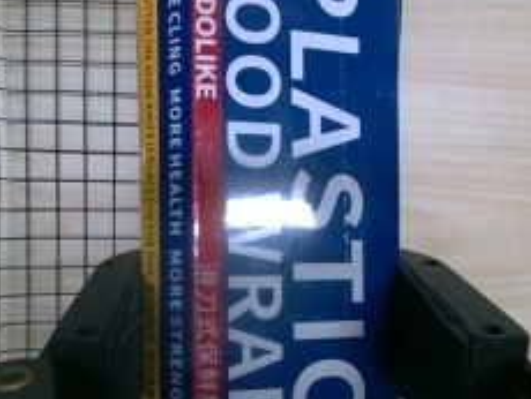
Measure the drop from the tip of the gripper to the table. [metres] 0.123
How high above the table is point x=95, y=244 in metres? 0.000
